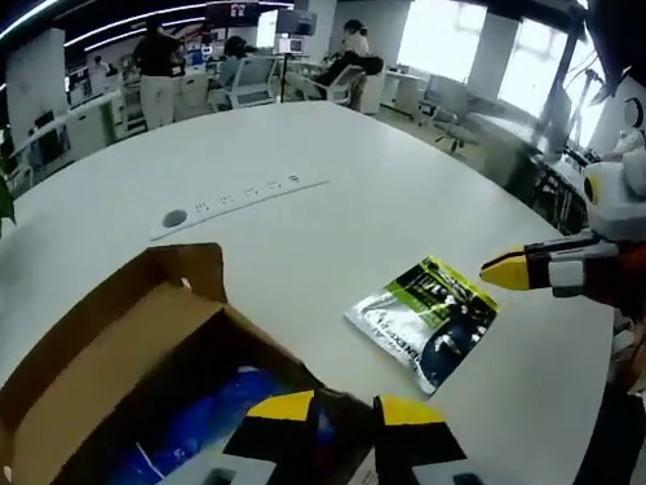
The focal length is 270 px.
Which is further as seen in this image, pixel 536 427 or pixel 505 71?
pixel 505 71

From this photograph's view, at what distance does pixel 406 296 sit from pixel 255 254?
0.183 m

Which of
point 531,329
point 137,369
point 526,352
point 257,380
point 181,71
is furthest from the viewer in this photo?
point 181,71

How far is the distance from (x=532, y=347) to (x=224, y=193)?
49.3cm

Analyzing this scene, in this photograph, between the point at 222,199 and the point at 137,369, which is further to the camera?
the point at 222,199

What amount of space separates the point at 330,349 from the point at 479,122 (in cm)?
208.9

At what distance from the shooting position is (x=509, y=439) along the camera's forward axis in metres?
0.159

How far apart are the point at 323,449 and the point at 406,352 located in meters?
0.134

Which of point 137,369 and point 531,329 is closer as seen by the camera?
point 137,369

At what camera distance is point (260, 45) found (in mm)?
3865

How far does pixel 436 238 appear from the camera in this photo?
0.376m

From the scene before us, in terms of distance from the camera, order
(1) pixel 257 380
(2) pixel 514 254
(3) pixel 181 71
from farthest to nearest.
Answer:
(3) pixel 181 71
(2) pixel 514 254
(1) pixel 257 380

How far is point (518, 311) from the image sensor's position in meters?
0.281

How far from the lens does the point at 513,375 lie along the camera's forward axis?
0.212m

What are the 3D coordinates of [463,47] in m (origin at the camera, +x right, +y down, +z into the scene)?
(2.006, -3.057, 2.942)

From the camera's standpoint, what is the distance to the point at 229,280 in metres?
0.286

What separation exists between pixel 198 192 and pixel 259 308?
261mm

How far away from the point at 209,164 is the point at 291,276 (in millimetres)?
335

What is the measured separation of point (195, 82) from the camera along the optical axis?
6.994 ft

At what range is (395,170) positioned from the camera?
0.539 metres

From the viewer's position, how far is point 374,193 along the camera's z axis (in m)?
0.453

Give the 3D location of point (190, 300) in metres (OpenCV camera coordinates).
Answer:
(-0.099, 0.041, 0.181)

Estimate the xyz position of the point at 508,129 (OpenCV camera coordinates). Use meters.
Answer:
(1.301, -0.855, 1.509)
